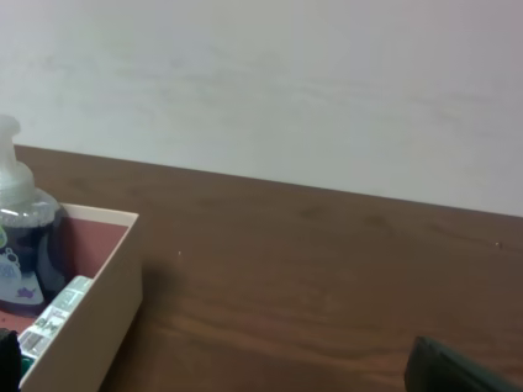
distance left right from fingers to the small bottle at (10, 213)?
0.145 m to the left
Along the approach direction, how far must the gripper still advance to reach the small bottle at (10, 213)?
0.192 m
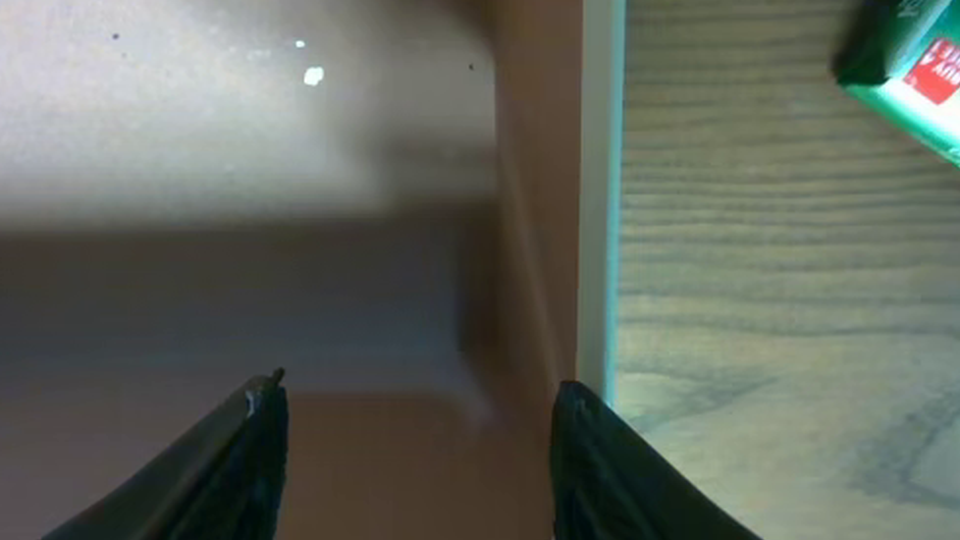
distance left right from fingers to the green packet?
0.121 m to the right
Along the approach direction, how far must the gripper still advance to reach the green packet?
0.073 m
